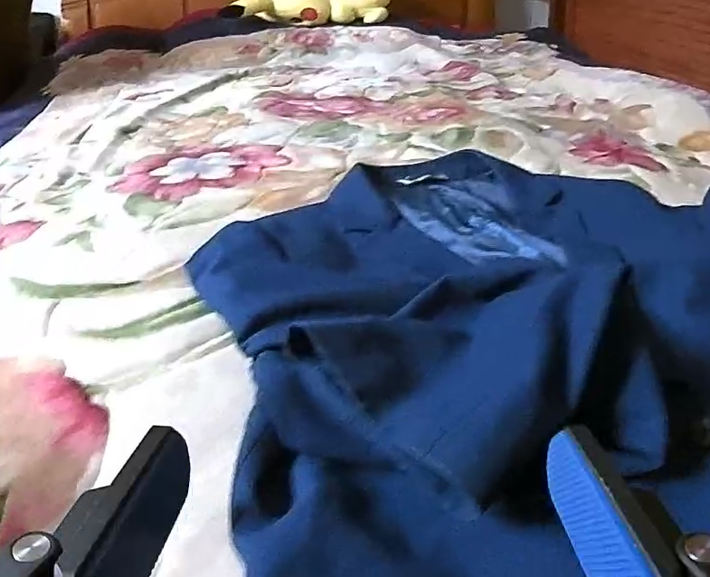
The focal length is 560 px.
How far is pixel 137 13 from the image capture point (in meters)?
1.485

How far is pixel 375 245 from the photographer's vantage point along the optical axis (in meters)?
0.430

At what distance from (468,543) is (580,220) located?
0.343m

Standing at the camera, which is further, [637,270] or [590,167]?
[590,167]

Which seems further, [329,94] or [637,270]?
[329,94]

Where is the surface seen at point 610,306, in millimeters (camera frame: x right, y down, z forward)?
(114, 8, 232)

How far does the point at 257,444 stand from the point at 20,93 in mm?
1251

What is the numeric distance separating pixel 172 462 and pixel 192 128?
74.3 centimetres

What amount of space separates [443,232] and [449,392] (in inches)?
8.83

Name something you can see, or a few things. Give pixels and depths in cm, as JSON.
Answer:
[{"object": "floral bedspread", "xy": [128, 193], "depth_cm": 55.4}, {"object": "navy blue suit jacket", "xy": [472, 410], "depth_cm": 21.5}]

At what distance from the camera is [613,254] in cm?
38.5

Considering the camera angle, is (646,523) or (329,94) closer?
(646,523)

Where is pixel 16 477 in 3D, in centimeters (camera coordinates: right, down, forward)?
(-17.4, 9.6, 23.7)

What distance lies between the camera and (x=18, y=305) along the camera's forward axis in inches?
14.57

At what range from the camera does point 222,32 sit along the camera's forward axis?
135.8cm

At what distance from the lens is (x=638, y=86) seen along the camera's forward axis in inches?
33.52

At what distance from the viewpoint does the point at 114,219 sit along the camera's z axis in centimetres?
49.7

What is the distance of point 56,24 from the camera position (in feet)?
4.776
